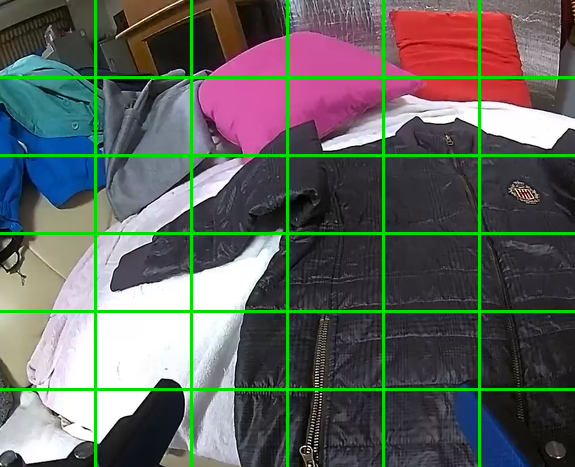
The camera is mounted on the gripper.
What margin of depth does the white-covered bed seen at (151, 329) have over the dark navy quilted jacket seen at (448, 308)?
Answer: By about 4.4 inches.
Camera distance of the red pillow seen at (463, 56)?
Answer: About 27.7 inches.
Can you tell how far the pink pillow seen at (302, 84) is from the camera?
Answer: Maybe 21.1 inches.
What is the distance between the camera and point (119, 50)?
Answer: The depth is 134.7 inches.
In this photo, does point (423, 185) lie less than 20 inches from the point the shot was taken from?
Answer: Yes
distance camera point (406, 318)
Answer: 8.9 inches, roughly.
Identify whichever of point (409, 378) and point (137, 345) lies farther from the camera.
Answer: Point (137, 345) sits farther back.
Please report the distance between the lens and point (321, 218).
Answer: 14.2 inches, roughly.
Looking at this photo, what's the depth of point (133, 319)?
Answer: Depth: 13.9 inches.
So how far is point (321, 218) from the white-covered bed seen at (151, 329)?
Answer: Roughly 9.1 inches.
